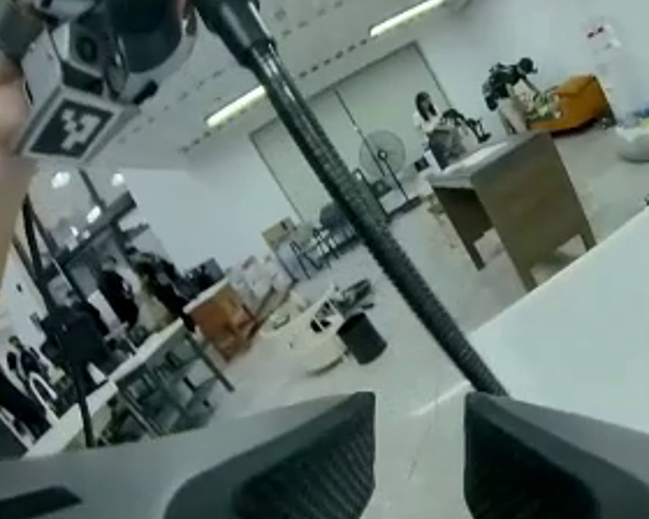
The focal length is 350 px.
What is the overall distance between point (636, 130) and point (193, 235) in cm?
623.4

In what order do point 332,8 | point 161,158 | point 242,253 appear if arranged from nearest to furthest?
1. point 332,8
2. point 161,158
3. point 242,253

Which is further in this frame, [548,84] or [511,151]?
[548,84]

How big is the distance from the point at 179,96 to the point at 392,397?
4002mm

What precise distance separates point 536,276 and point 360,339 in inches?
43.95

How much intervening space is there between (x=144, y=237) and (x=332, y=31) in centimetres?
488.6

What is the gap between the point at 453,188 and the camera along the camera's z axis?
6.714 feet

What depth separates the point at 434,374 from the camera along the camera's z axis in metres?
1.68

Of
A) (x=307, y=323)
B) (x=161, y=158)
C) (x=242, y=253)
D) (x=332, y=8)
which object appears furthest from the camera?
(x=242, y=253)

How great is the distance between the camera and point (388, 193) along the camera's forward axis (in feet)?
18.66

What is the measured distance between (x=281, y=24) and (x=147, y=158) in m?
2.69

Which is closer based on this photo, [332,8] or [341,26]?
[332,8]

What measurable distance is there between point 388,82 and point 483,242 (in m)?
3.87

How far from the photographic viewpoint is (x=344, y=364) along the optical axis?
7.958 feet

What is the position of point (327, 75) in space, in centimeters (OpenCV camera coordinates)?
(-5.7, -297.4, 536.7)

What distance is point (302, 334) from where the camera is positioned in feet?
8.55

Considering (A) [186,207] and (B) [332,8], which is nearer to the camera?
(B) [332,8]

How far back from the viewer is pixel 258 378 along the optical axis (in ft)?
10.73

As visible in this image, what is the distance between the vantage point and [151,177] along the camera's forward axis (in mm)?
5980

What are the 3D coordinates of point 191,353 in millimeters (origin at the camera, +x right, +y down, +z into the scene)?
(-1391, 961, 3698)

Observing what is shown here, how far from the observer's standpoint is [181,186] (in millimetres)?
5975

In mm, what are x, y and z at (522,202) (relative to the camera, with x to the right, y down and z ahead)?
(879, -252, 1392)

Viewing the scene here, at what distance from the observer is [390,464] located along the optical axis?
137.7cm
